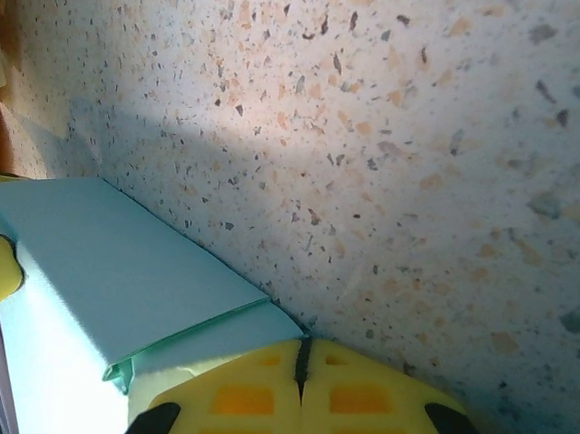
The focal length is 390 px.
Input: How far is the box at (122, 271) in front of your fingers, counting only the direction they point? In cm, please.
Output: 1.5 cm
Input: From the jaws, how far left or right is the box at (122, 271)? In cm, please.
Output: 4.5 cm to the left
